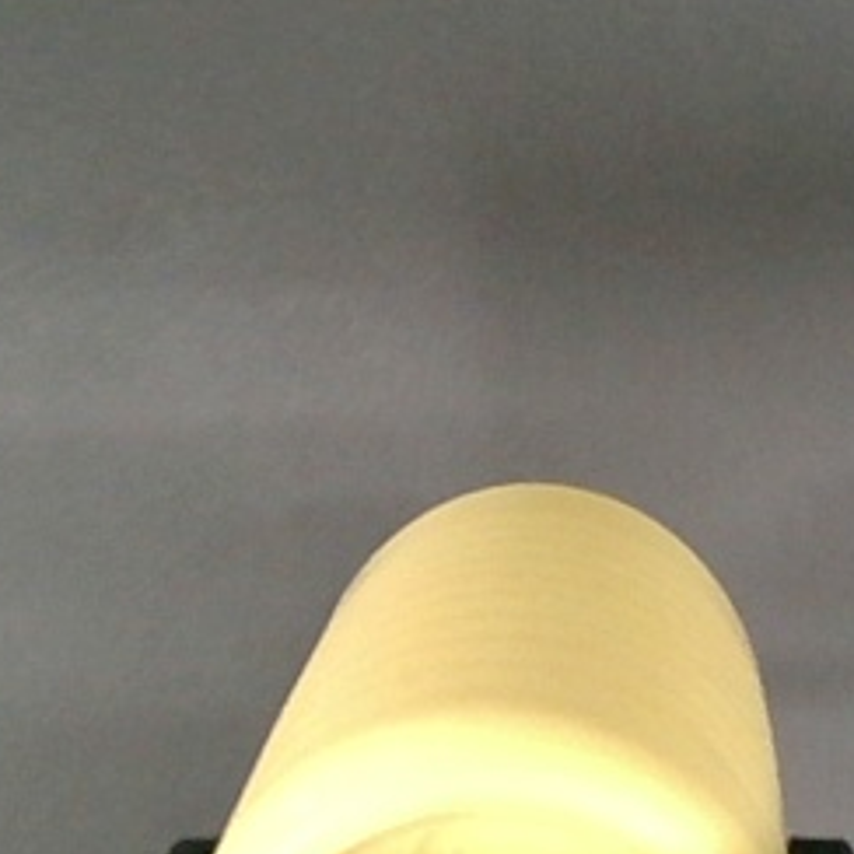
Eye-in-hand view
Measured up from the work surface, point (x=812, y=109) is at 0.0 in.
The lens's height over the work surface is 11.8 in.
